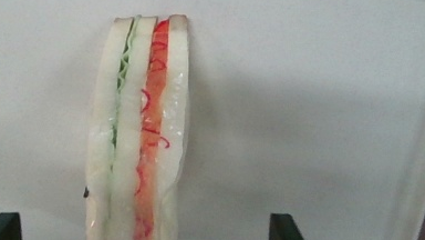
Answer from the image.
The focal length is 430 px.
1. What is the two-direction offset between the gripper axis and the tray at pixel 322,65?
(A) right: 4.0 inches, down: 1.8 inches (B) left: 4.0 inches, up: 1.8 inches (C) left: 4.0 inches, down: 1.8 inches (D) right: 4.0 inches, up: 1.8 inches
(D)
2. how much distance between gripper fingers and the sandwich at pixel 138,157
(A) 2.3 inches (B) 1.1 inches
(A)
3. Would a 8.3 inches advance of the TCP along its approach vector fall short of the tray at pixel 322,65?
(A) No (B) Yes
(A)
